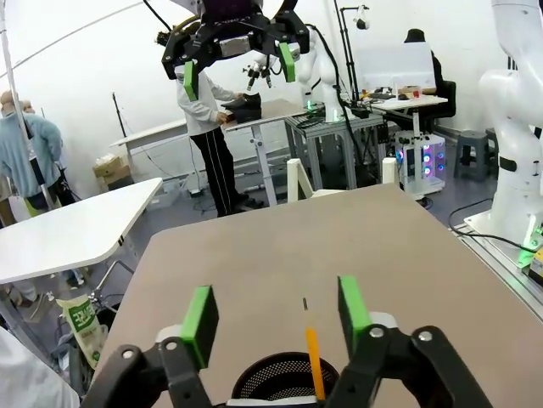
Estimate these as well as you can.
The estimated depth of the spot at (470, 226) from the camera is 68.3 cm.
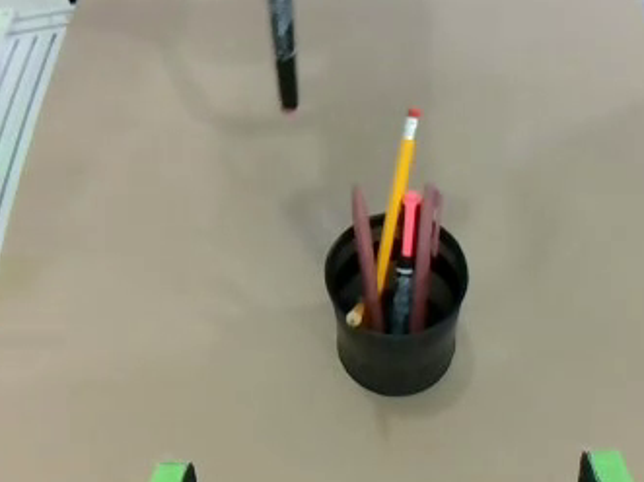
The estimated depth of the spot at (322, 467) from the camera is 44.2 cm.
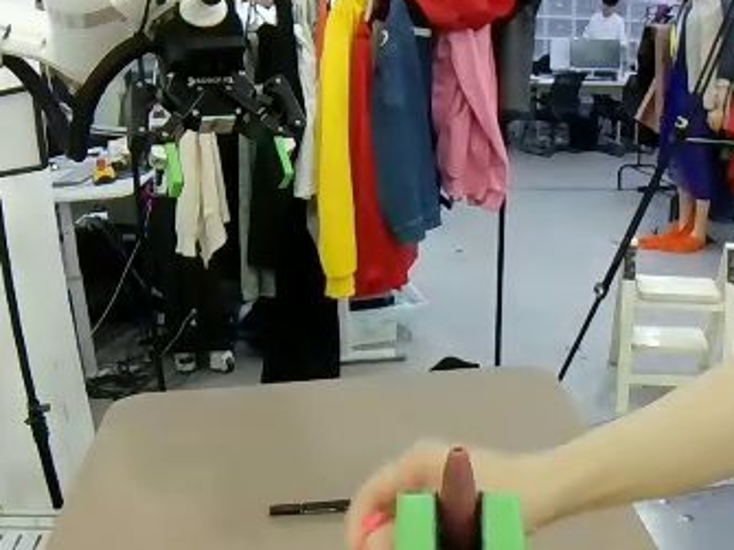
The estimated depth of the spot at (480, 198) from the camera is 211.0 cm.
